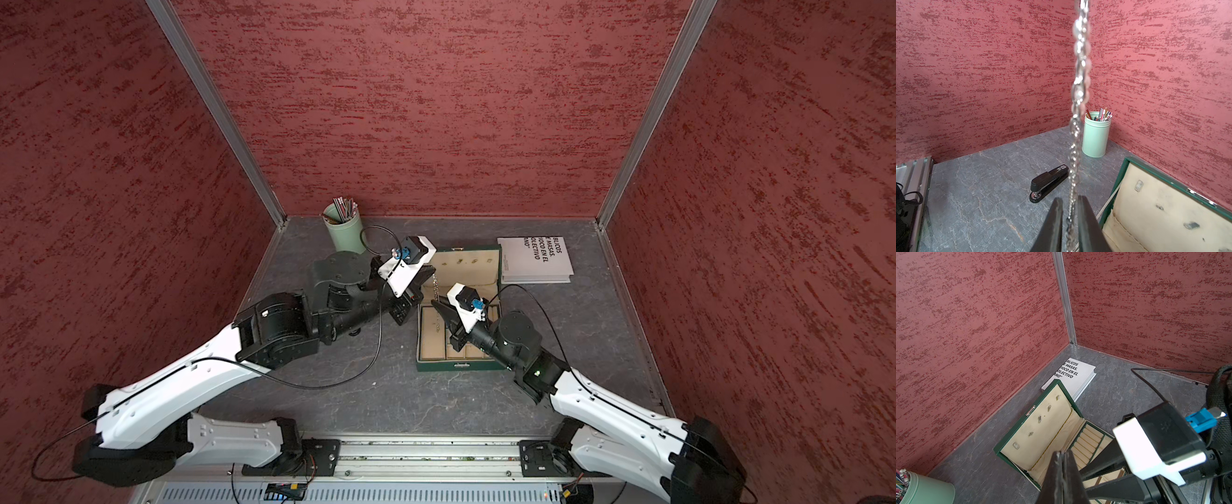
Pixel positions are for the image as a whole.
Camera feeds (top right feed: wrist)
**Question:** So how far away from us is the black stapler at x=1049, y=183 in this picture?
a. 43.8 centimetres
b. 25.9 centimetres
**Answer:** a.

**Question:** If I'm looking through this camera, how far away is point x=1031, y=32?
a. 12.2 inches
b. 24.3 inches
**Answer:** b.

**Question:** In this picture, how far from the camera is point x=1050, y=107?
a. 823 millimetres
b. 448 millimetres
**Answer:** a.

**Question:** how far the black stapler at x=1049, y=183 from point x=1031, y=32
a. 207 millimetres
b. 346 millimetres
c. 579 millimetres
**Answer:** c.

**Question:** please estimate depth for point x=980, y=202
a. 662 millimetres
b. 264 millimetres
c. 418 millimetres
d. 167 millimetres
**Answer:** c.

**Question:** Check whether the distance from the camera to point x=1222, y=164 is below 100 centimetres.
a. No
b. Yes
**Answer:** b.

